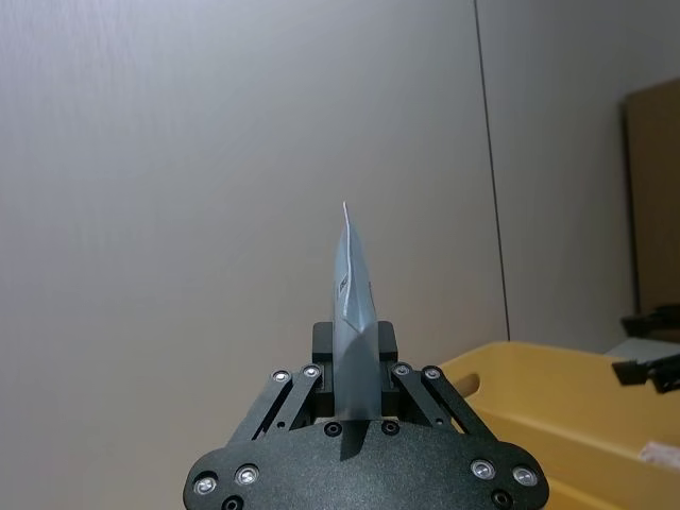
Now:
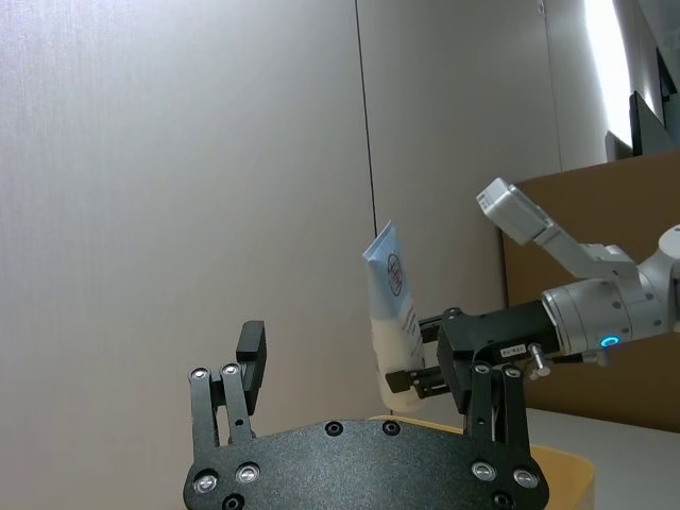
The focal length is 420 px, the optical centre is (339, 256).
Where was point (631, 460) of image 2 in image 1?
out of view
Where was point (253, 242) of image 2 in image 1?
[370, 166]
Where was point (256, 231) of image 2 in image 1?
[372, 153]
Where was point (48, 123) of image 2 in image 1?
[178, 52]
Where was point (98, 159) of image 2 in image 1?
[224, 86]
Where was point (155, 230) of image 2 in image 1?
[280, 155]
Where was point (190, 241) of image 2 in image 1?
[312, 166]
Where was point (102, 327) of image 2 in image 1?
[242, 251]
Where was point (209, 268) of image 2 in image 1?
[331, 192]
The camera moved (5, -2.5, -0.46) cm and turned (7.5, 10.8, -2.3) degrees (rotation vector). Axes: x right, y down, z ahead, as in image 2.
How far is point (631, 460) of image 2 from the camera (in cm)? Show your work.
Same point in image 1: out of view, so can't triangulate
Depth by eye ≈ 66.8 cm
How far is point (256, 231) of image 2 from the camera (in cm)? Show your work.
Same point in image 1: (372, 153)
Lens distortion: small
Corrected for the turn = (372, 153) rotated by (-7.5, -10.8, 2.3) degrees = (296, 210)
Disparity in x = 296 − 256 = 40 px
Pixels from centre = 296 − 339 = -43 px
Depth = (focal length × move right − pixels from centre × move ahead) ÷ disparity = (420 × 5 − (-43) × (-0.46)) ÷ 40 = (2100 − 19.78) ÷ 40 = 2080.22 ÷ 40 = 52.0 cm
